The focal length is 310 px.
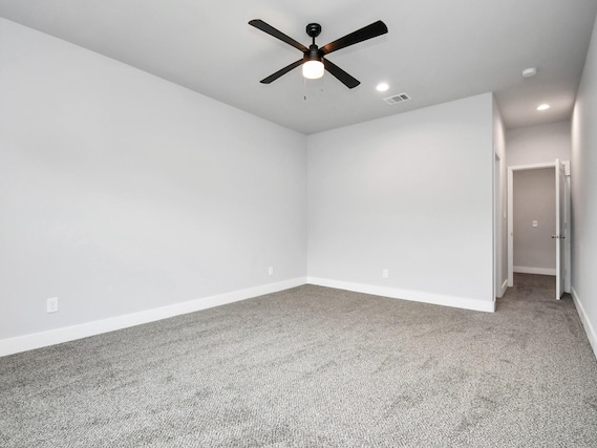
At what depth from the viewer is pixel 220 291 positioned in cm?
424

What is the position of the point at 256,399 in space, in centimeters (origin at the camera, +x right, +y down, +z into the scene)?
(-27, 111, 196)

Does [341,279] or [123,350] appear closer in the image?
[123,350]

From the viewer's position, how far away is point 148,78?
349 cm

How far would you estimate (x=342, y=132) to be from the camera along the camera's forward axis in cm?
536

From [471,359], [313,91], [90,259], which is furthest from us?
[313,91]

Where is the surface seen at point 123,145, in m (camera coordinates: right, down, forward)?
(-1.87, -0.84, 3.29)

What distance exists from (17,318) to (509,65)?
527cm

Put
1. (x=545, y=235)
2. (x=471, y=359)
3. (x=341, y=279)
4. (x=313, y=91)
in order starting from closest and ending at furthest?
(x=471, y=359) < (x=313, y=91) < (x=341, y=279) < (x=545, y=235)

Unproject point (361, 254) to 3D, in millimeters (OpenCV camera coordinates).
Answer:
(1034, 502, 5107)

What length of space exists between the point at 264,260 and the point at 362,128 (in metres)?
2.69

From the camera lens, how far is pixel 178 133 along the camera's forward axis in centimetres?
379

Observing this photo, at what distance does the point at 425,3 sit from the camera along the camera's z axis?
93.5 inches

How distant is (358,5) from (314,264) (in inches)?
162

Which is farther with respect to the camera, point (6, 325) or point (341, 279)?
point (341, 279)

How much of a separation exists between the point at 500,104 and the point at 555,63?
1154 millimetres

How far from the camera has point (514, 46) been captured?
9.58 ft

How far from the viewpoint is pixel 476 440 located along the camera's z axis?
1.59m

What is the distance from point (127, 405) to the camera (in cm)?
188

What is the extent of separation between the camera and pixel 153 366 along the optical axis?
2404mm

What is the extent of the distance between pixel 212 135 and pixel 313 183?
2.16m

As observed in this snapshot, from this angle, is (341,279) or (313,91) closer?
(313,91)

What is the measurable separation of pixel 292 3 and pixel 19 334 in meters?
3.52
